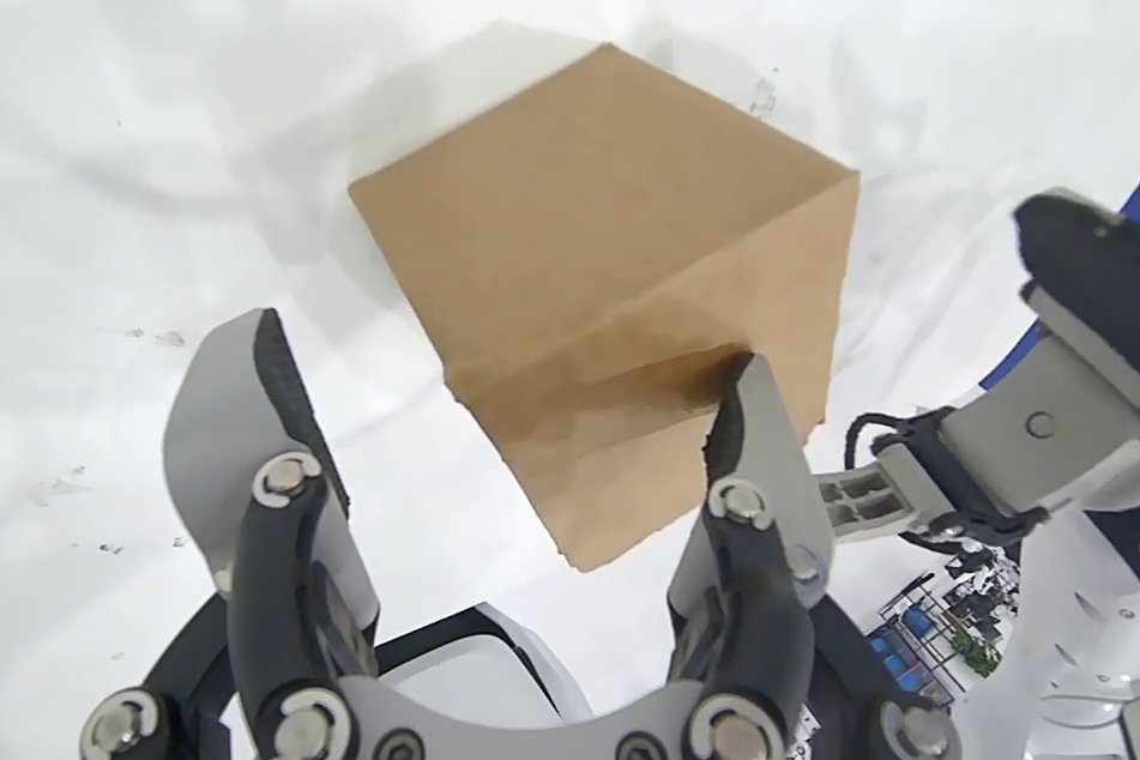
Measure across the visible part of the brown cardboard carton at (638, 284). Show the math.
Actual size ~ 8.3 cm
Edges: (450, 389), (849, 169)
Apparent size = sqrt((849 - 450)**2 + (389 - 169)**2) = 456 px
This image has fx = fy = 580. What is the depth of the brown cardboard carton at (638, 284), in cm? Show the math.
Depth = focal length * actual size / apparent size = 580 * 8.3 / 456 = 10.6 cm
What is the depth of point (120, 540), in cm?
19.0
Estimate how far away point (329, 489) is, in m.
0.085
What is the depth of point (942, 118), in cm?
22.8
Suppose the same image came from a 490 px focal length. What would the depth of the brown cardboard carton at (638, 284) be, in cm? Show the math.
Depth = focal length * actual size / apparent size = 490 * 8.3 / 456 = 8.9 cm
